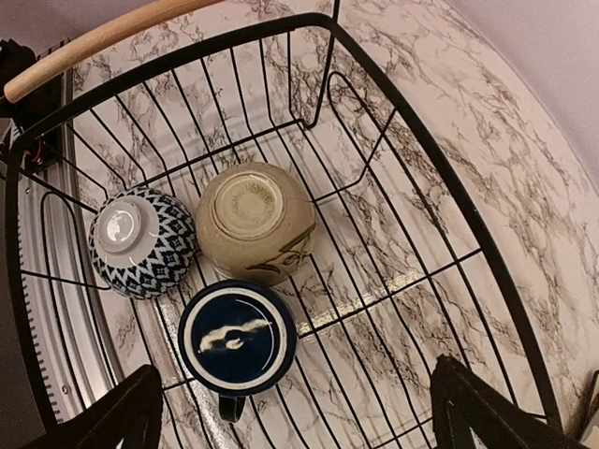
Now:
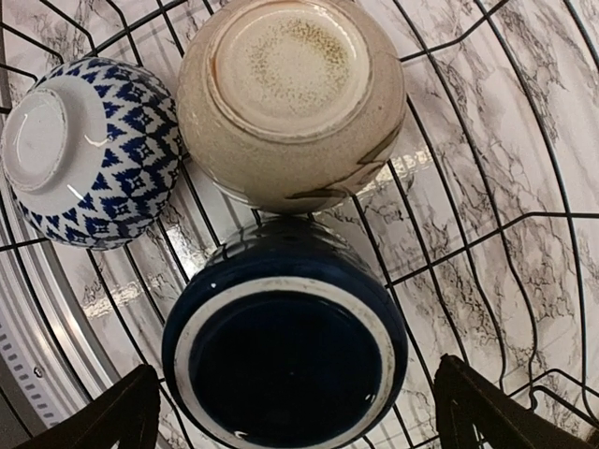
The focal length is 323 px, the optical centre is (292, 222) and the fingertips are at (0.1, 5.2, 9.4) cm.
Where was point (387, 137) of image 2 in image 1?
[295, 238]
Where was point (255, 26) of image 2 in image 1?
[235, 186]
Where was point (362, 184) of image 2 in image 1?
[288, 265]
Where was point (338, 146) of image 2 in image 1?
[268, 242]
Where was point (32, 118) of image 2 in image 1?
[118, 215]
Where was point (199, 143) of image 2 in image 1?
[206, 240]
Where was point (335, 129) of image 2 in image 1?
[266, 234]
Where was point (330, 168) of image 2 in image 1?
[265, 253]
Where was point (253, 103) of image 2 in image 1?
[231, 222]
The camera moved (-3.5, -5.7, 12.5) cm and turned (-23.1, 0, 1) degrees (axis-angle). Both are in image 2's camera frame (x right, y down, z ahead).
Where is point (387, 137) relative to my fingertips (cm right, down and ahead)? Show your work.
Match in image 1: (295, 238)
Lens distortion: small
Without the rotation = (295, 238) rotated by (23.1, 0, -1) degrees = (294, 103)
Parallax in x = 294 - 387 = -93 px
Pixels from centre = 294 - 292 = 2 px
Depth = (focal length · move right - pixels from centre · move ahead) / parallax = (323 · (-3.5) - 2 · 12.5) / (-93) = (-1130.5 - 25) / (-93) = -1155.5 / (-93) = 12.4 cm
Right of the camera ≈ 3.9 cm
Down from the camera ≈ -3.5 cm
From the fingertips = (right, down, depth) - fingertips = (3.9, -3.5, 12.4) - (0.1, 5.2, 9.4) = (3.8, -8.7, 3.0) cm
Between the fingers? no
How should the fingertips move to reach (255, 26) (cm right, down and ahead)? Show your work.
Match in image 1: (235, 186)
Lens distortion: too large to triangulate
Depth by eye ≈ 10.0 cm
Right of the camera ≈ -1.3 cm
Down from the camera ≈ -7.0 cm
From the fingertips = (right, down, depth) - fingertips = (-1.3, -7.0, 10.0) - (0.1, 5.2, 9.4) = (-1.4, -12.2, 0.6) cm
Between the fingers? no
